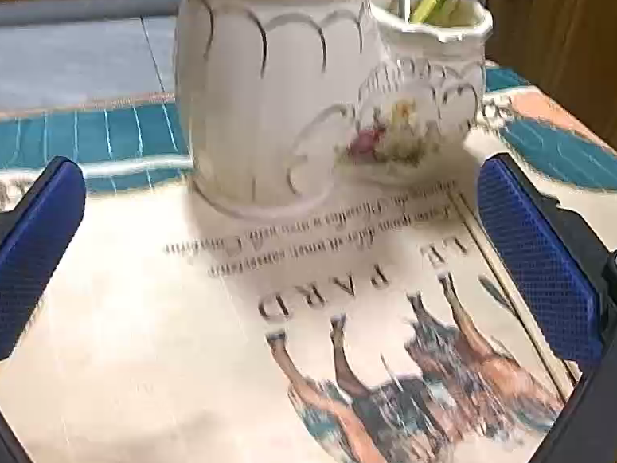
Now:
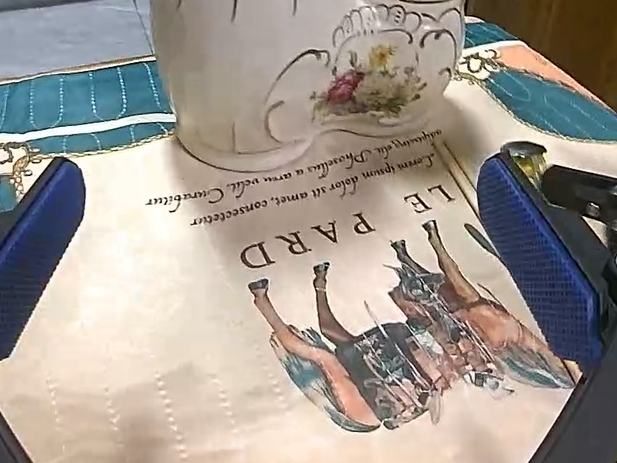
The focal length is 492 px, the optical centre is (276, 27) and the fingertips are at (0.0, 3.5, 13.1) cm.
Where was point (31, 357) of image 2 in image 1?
[45, 401]
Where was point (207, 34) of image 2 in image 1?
[233, 86]
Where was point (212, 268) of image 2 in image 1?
[228, 318]
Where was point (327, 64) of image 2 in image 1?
[351, 119]
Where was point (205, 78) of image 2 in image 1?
[228, 129]
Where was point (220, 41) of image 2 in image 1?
[247, 94]
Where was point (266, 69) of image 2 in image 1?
[291, 124]
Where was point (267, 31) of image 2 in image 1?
[294, 86]
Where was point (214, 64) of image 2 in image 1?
[239, 115]
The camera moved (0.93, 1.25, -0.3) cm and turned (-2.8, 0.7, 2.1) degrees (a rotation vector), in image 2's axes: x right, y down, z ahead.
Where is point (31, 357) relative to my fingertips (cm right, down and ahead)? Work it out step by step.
Same point in image 1: (45, 401)
Lens distortion: significant, but it mostly cancels in the depth
Corrected for the turn = (45, 401) rotated by (2.8, -0.7, -2.1) degrees = (59, 374)
Parallax in x = 59 − 31 = 28 px
Pixels from centre = 59 − 276 = -217 px
Depth = (focal length × move right − pixels from centre × move ahead) ÷ parallax = (492 × 0.93 − (-217) × (-0.3)) ÷ 28 = (457.56 − 65.1) ÷ 28 = 392.46 ÷ 28 = 14.0 cm
Right of the camera ≈ -9.5 cm
Down from the camera ≈ 12.7 cm
From the fingertips = (right, down, depth) − fingertips = (-9.5, 12.7, 14.0) − (0.0, 3.5, 13.1) = (-9.5, 9.2, 0.9) cm
Between the fingers? no
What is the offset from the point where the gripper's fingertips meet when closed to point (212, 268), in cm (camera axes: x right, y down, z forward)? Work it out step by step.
Same point in image 1: (228, 318)
Lens distortion: too large to triangulate
Depth by eye ≈ 18.3 cm
Right of the camera ≈ -2.6 cm
Down from the camera ≈ 9.8 cm
From the fingertips = (right, down, depth) − fingertips = (-2.6, 9.8, 18.3) − (0.0, 3.5, 13.1) = (-2.6, 6.3, 5.2) cm
Between the fingers? no
